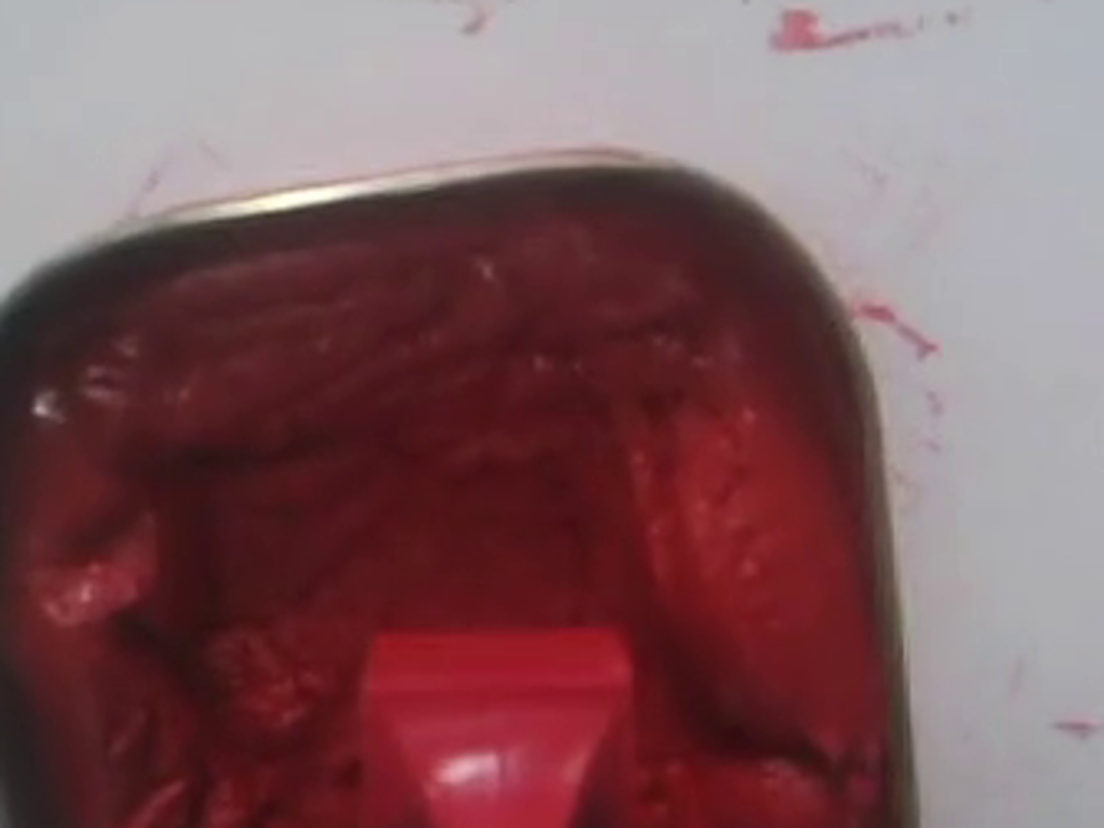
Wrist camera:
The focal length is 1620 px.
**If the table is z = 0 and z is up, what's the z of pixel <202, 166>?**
0.0 centimeters.

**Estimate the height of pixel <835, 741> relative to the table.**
1.7 centimeters.

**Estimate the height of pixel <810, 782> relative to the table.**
1.6 centimeters.

